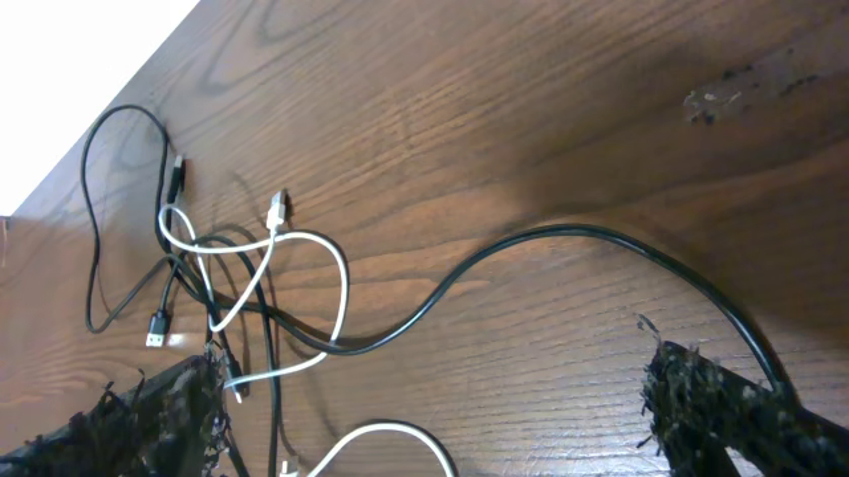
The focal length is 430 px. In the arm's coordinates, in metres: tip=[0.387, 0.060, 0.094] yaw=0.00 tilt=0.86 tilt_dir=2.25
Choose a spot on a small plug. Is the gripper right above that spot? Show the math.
Small plug: pixel (161, 319)
Where the gripper would land: (567, 363)
Error right in the image ≈ -0.351 m
Error up in the image ≈ 0.018 m
Image right, in the arm's axes = (cos(yaw), sin(yaw)) = (cos(0.00), sin(0.00)) = (1.000, 0.000)
Image up, in the arm's axes = (-sin(yaw), cos(yaw)) = (0.000, 1.000)
Move = error right * image right + error up * image up = -0.351 * (1.000, 0.000) + 0.018 * (0.000, 1.000) = (-0.351, 0.018) m
New position = tip + move = (0.387, 0.060) + (-0.351, 0.018) = (0.036, 0.078) m
Length of the move = sqrt((-0.351)^2 + 0.018^2) = 0.351 m
Lined up (within 0.02 m)? 0.351 >= 0.02, so no
